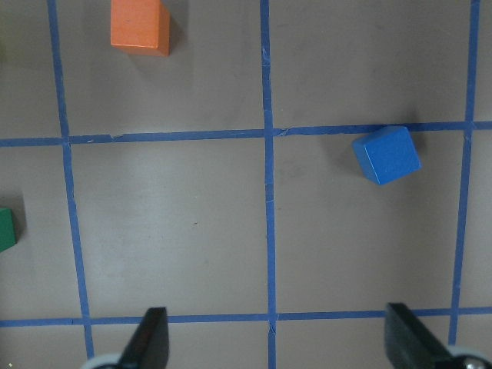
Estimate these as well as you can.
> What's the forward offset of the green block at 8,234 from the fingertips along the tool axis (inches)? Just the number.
10.7
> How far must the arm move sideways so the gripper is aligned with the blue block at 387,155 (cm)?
13.5 to the right
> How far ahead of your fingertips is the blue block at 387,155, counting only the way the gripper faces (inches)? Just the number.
8.9
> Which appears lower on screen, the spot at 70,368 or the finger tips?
the spot at 70,368
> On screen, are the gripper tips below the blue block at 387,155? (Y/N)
Y
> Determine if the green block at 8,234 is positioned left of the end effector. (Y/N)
Y
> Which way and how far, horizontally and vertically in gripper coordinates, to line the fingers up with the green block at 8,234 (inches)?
12.1 to the left, then 1.4 down
